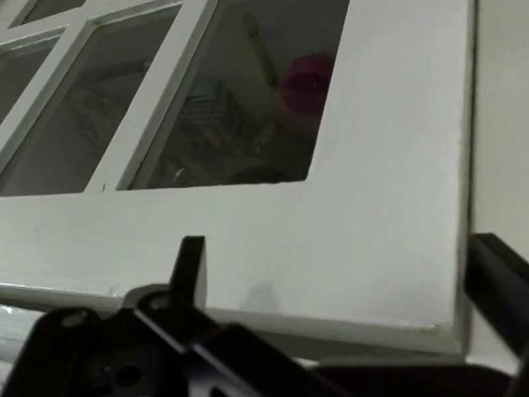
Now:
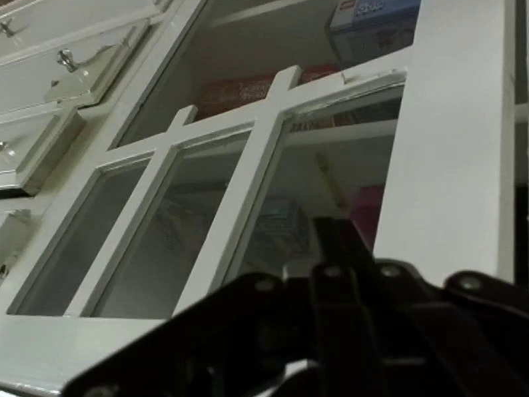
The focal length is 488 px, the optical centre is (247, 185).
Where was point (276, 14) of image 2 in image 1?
out of view
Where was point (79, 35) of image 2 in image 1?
out of view
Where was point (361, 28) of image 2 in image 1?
out of view
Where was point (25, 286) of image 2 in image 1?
out of view
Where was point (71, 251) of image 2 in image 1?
out of view
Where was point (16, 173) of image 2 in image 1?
out of view
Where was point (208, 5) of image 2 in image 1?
out of view
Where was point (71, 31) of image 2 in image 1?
out of view
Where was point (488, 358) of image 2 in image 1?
on the gripper
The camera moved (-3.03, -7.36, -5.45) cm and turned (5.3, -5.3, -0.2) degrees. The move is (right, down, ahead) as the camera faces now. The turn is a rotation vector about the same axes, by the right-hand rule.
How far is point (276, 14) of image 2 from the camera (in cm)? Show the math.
Match in image 1: out of view, so can't triangulate
Depth by eye ≈ 71.8 cm
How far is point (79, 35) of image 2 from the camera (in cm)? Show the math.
Match in image 1: out of view, so can't triangulate
Depth by eye ≈ 92.0 cm
